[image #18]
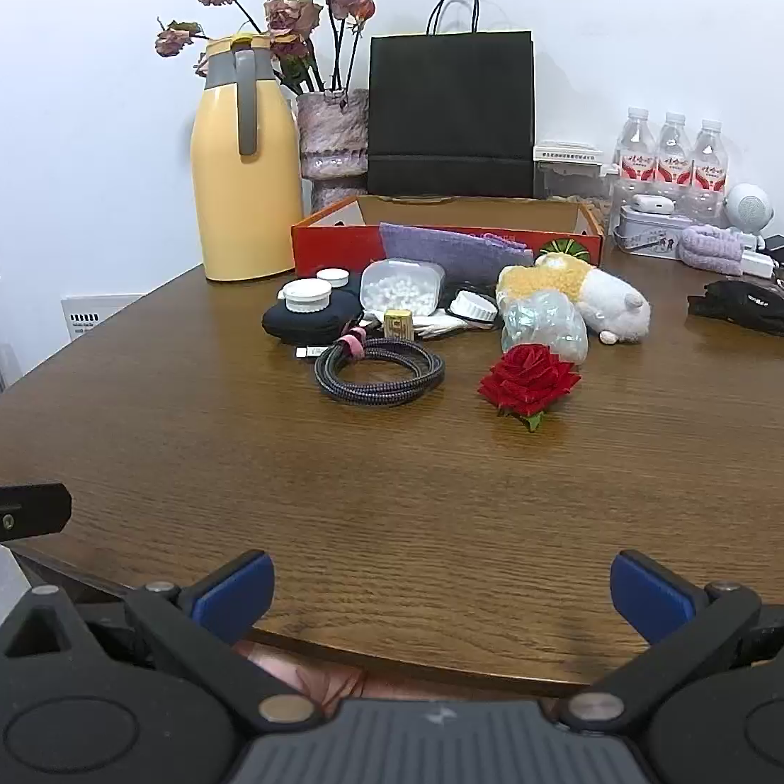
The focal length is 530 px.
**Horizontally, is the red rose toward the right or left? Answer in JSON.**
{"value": "right"}

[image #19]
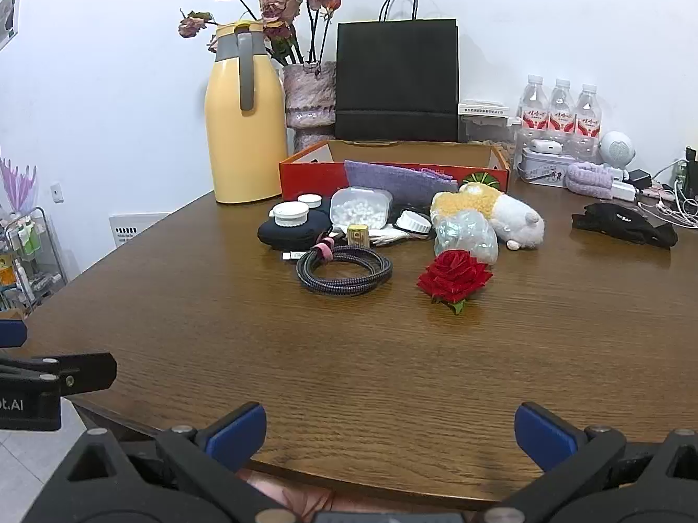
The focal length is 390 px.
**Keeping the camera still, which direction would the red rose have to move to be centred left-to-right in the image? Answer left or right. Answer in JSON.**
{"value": "left"}

